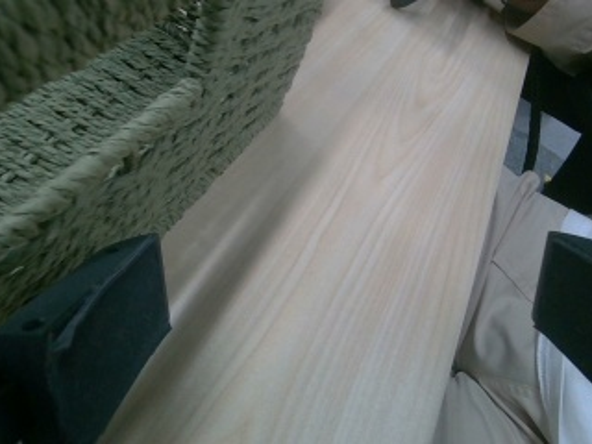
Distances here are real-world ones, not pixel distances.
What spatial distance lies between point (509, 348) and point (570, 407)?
52 mm

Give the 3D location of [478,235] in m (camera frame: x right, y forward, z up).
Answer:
(0.106, 0.229, -0.008)

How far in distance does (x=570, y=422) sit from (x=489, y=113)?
222 millimetres

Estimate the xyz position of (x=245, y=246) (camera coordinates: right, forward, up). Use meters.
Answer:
(-0.022, 0.176, -0.011)

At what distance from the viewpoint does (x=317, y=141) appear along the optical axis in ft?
0.733

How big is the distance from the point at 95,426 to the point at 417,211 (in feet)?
0.620

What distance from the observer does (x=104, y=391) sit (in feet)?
0.231

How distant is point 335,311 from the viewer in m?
0.175

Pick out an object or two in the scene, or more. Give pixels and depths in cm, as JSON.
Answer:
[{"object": "basket", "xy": [58, 139], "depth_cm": 16.7}]

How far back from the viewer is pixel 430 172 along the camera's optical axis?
0.797 ft

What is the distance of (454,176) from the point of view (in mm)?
249

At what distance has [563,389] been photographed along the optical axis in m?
0.262

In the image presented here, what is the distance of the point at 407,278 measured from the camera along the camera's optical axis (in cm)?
19.7

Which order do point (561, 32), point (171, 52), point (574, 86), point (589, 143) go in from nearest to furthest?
point (171, 52) < point (561, 32) < point (574, 86) < point (589, 143)

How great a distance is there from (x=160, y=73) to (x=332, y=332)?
5.92 inches

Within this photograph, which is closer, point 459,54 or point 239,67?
point 239,67

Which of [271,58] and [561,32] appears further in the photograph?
[561,32]

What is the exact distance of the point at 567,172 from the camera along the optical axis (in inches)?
17.73
